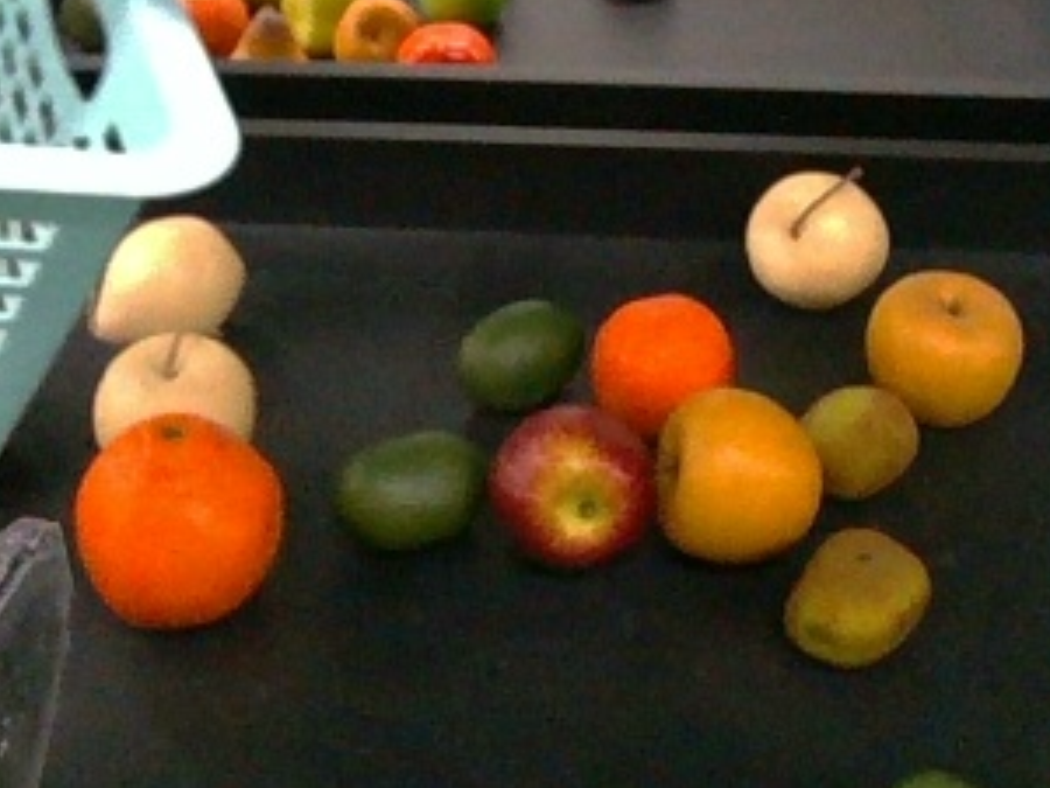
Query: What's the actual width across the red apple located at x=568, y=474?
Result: Roughly 7.8 cm.
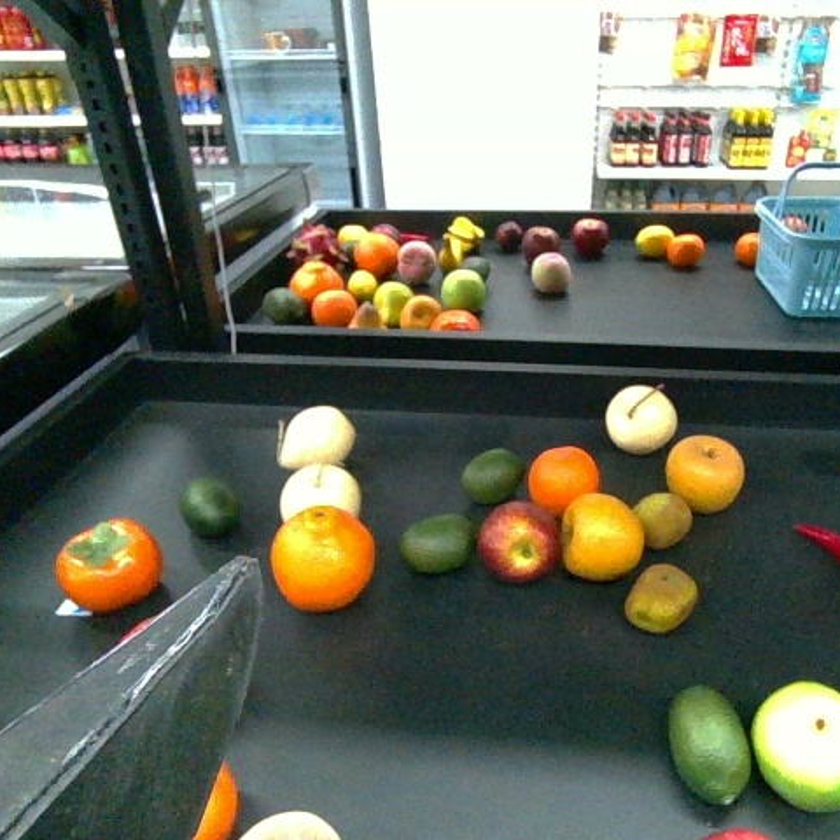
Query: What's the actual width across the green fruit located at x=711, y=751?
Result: Roughly 5.5 cm.
